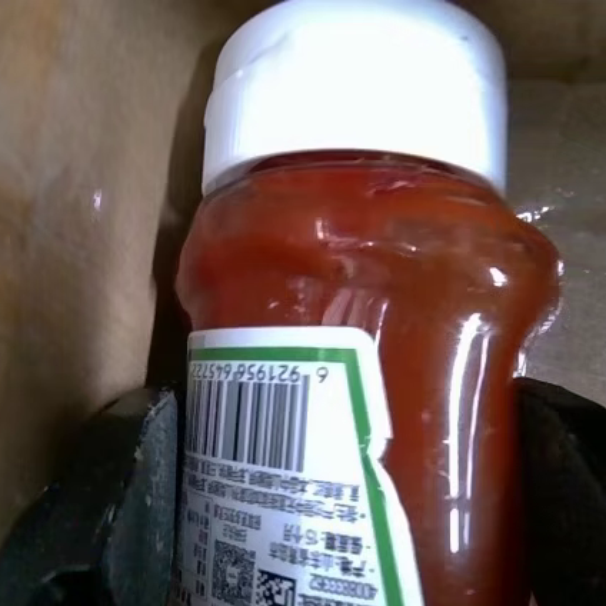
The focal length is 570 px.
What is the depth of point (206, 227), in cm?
8.2
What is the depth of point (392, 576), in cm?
7.0
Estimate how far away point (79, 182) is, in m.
0.085
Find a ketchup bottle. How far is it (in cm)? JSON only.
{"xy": [356, 359], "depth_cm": 7.2}
